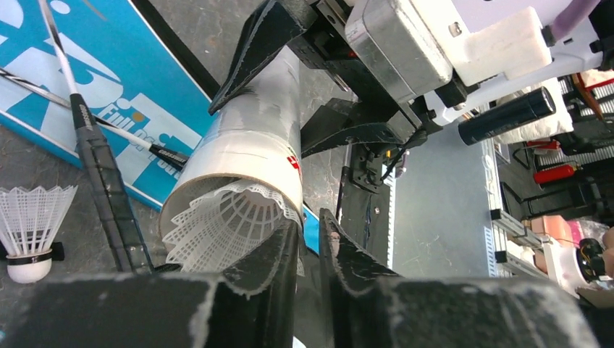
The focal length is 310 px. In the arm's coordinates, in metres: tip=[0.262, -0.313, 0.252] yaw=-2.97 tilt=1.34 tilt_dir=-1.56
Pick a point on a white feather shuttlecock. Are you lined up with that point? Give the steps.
White feather shuttlecock: at (233, 217)
Going straight down, the gripper lands at: (186, 265)
Offset right in the image ≈ -0.025 m, ignoring height (the point only appears right of the landing spot because of the viewpoint)
Offset up in the image ≈ 0.002 m
Image right, in the arm's axes = (cos(yaw), sin(yaw)) = (cos(-2.97), sin(-2.97)) = (-0.985, -0.171)
Image up, in the arm's axes = (-sin(yaw), cos(yaw)) = (0.171, -0.985)
Move = offset right * image right + offset up * image up = -0.025 * (-0.985, -0.171) + 0.002 * (0.171, -0.985) = (0.025, 0.002) m
Goal = tip + move = (0.262, -0.313) + (0.025, 0.002) = (0.287, -0.311) m
Length of the move = sqrt(0.025^2 + 0.002^2) = 0.025 m
Lined up (within 0.02 m)? 0.025 >= 0.02, so no
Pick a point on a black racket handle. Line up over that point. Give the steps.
Black racket handle: at (122, 231)
Going straight down, the gripper lands at: (186, 265)
Offset right in the image ≈ -0.066 m
Offset up in the image ≈ 0.019 m
Image right, in the arm's axes = (cos(yaw), sin(yaw)) = (cos(-2.97), sin(-2.97)) = (-0.985, -0.171)
Image up, in the arm's axes = (-sin(yaw), cos(yaw)) = (0.171, -0.985)
Move = offset right * image right + offset up * image up = -0.066 * (-0.985, -0.171) + 0.019 * (0.171, -0.985) = (0.068, -0.007) m
Goal = tip + move = (0.262, -0.313) + (0.068, -0.007) = (0.330, -0.320) m
Length of the move = sqrt(0.068^2 + (-0.007)^2) = 0.068 m
Lined up before the move (within 0.02 m)? 0.068 >= 0.02, so no
